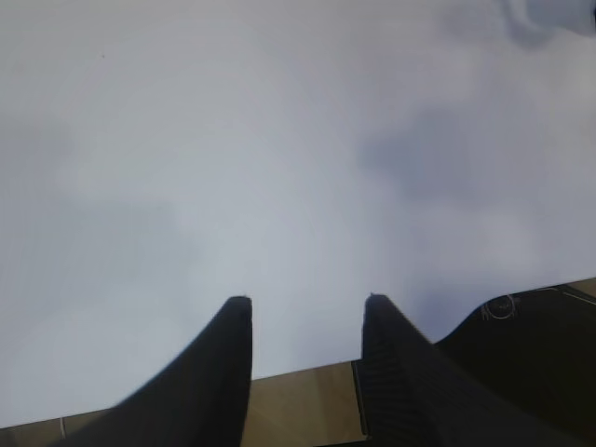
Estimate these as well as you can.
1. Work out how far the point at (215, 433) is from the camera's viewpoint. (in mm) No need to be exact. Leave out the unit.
75
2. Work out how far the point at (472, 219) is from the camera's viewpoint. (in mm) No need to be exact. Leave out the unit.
328
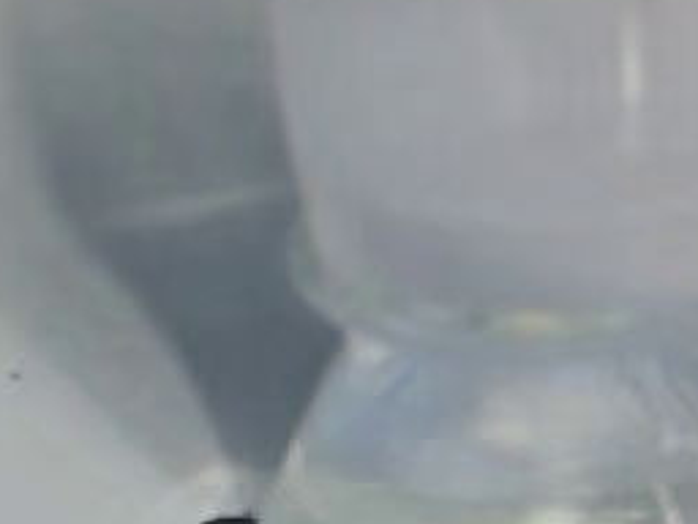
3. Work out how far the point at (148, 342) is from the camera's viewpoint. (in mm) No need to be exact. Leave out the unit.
127
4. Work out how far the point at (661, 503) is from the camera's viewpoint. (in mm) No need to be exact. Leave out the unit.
94
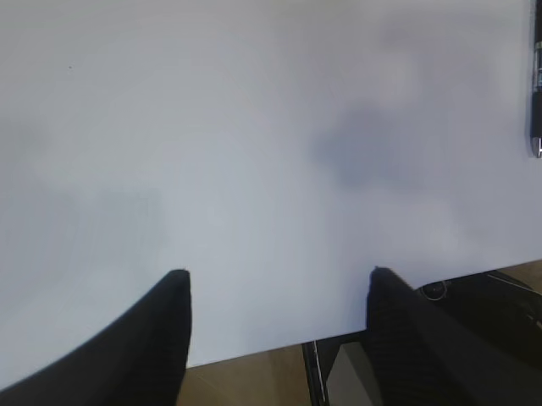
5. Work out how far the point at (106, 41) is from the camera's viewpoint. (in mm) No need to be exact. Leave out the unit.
367
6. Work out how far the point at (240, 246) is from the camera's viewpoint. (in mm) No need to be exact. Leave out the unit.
342
